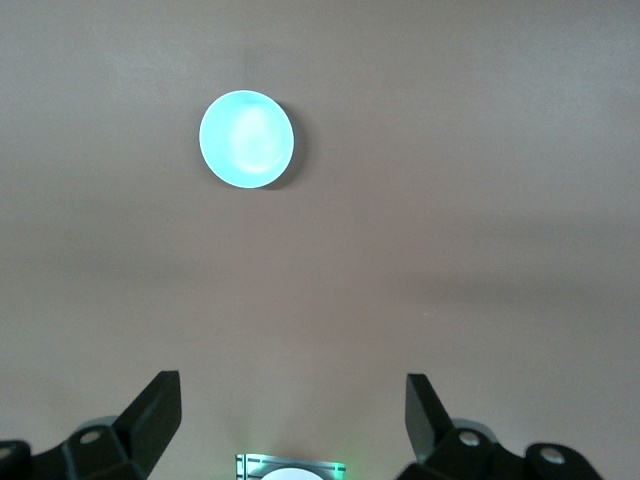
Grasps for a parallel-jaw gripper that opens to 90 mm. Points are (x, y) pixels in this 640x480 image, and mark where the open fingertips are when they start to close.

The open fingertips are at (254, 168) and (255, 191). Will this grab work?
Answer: Yes

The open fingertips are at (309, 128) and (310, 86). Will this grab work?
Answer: No

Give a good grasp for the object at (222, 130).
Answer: [[251, 83], [251, 125]]

